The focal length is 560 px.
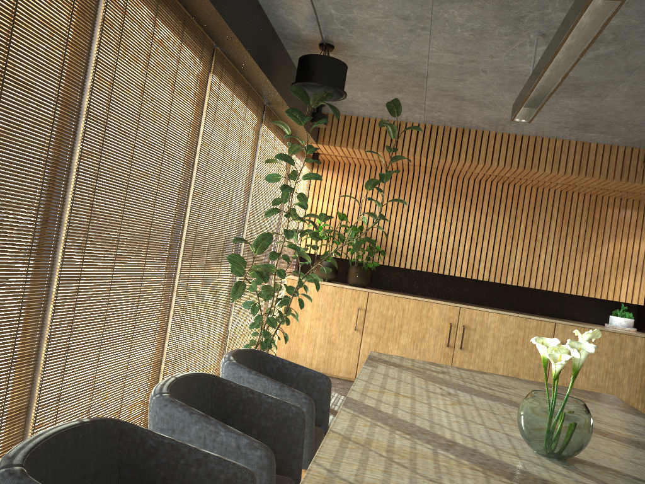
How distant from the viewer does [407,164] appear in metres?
7.83

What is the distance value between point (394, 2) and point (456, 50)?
912 mm

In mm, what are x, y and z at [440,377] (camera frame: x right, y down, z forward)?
(786, 903, 3716)

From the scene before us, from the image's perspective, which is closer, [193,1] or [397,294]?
[193,1]

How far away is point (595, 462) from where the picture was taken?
7.64ft

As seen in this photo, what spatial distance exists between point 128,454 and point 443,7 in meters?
3.52

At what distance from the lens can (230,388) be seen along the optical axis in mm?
2829

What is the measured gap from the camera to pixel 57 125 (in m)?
2.62

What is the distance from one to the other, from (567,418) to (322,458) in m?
1.02

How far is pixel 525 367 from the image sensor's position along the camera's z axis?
728 centimetres

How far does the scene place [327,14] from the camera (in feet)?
14.4

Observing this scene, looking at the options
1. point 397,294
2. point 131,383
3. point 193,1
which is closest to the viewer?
point 193,1

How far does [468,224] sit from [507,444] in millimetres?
6159

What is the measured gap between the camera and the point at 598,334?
243cm

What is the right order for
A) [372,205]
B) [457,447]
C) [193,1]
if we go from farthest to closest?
[372,205], [193,1], [457,447]

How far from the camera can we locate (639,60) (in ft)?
14.3

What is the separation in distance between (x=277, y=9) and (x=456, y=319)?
4682 millimetres

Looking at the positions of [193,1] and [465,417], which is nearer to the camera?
[465,417]

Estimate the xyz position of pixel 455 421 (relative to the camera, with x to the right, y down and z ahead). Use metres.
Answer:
(0.63, 0.85, 2.63)

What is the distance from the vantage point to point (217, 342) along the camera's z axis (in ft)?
17.6

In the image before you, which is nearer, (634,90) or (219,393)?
(219,393)

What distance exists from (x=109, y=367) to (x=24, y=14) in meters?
2.05

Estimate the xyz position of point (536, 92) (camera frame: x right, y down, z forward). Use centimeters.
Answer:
(141, -98, 367)
